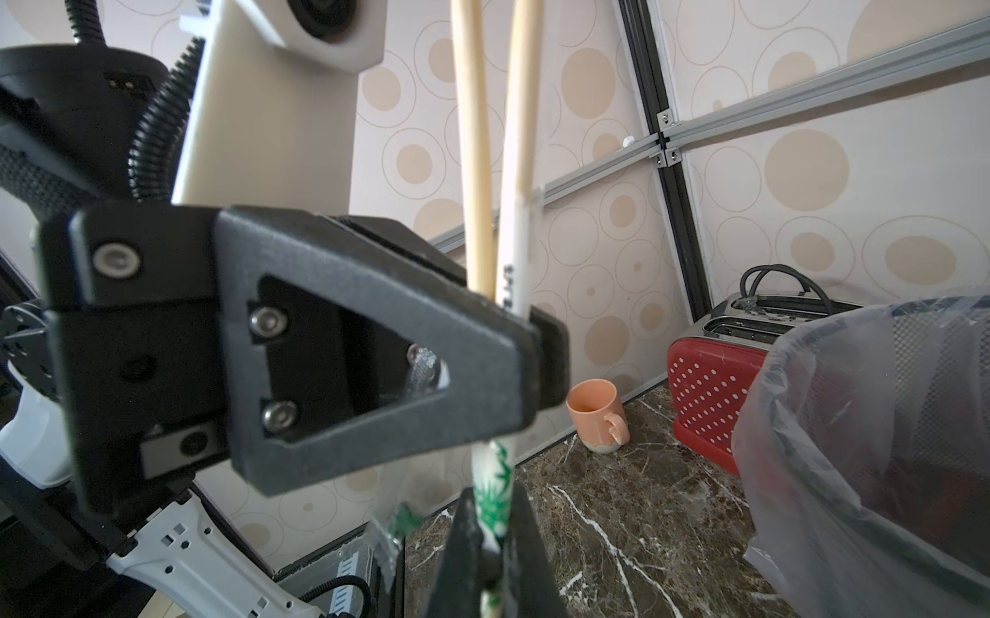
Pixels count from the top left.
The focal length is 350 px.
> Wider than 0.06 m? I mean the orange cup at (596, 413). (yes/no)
Yes.
